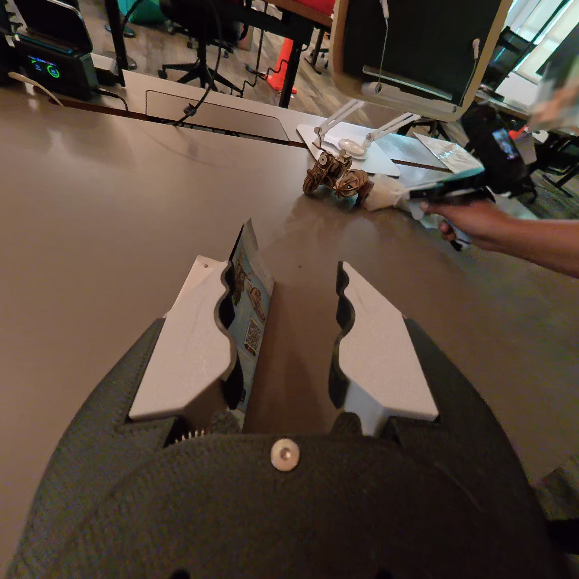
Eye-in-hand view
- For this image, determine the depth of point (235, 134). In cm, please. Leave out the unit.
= 45.7
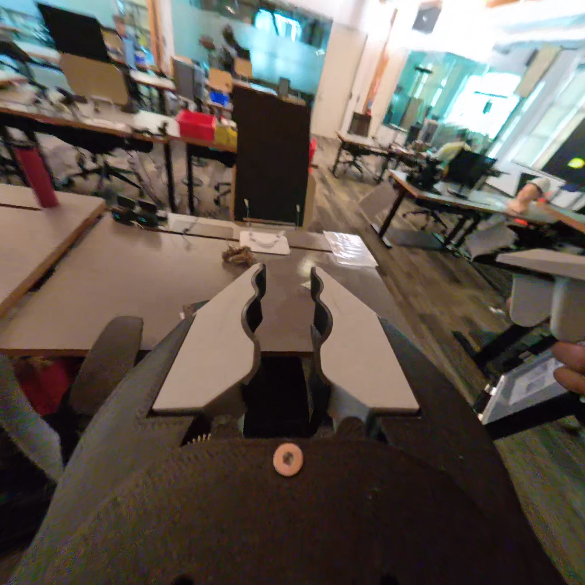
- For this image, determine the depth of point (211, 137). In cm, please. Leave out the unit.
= 193.3
